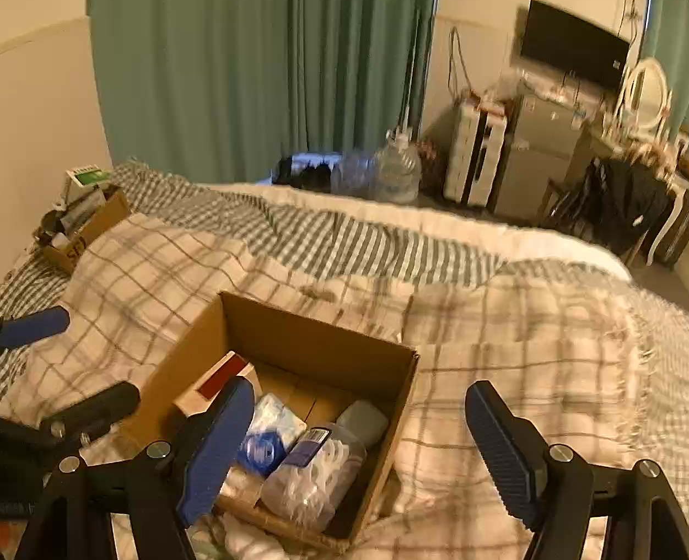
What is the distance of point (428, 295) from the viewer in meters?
0.43

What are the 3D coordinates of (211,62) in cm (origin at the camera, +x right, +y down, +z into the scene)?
(-60.7, -97.9, 121.6)

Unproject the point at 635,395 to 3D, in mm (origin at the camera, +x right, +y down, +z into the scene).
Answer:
(348, 136, 277)

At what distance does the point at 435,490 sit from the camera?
27.6 cm

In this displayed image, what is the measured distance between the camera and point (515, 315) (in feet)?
1.24

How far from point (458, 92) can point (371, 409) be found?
216.9 centimetres

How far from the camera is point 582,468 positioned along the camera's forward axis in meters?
0.06

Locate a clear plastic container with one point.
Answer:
(313, 476)

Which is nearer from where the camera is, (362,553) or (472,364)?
(362,553)

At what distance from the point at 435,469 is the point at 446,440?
1.37 inches

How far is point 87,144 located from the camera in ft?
2.28

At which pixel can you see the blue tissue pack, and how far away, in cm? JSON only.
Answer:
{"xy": [268, 431], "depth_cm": 29.4}

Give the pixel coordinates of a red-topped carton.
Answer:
(220,382)

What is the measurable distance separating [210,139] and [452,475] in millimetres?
1592

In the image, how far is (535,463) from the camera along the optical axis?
2.70 inches

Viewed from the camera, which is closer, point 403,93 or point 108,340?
point 108,340

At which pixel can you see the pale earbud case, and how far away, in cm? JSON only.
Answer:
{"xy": [364, 418], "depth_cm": 34.0}

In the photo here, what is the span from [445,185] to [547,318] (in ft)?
5.75

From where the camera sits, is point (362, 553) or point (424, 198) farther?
point (424, 198)

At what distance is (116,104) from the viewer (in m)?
0.81

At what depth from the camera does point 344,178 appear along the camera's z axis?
2020 mm
